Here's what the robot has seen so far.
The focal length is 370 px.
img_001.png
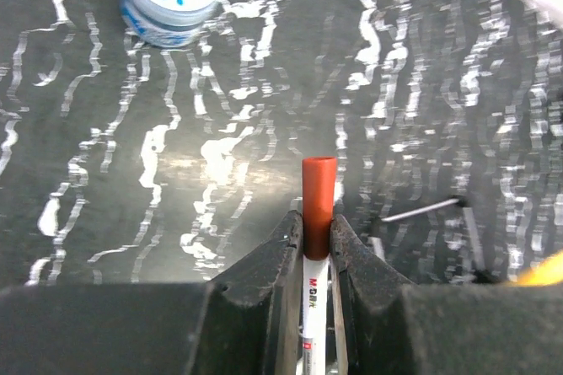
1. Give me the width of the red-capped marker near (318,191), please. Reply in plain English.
I'd say 1.1 cm.
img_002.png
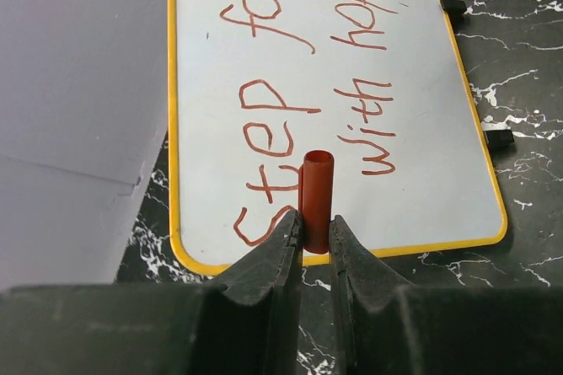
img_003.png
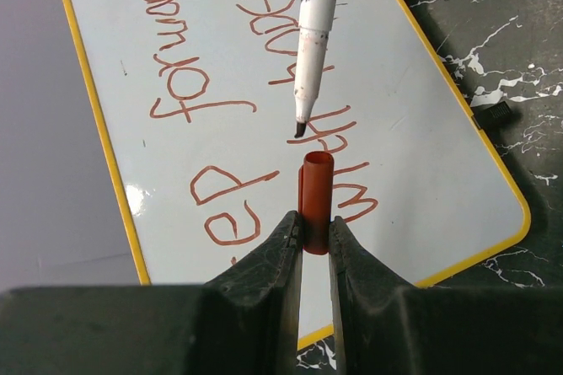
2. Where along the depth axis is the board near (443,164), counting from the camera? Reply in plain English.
It's 28.2 cm away.
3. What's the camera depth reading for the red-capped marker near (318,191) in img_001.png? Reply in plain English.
Looks like 13.2 cm.
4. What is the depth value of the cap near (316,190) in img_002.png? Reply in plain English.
Maybe 12.9 cm.
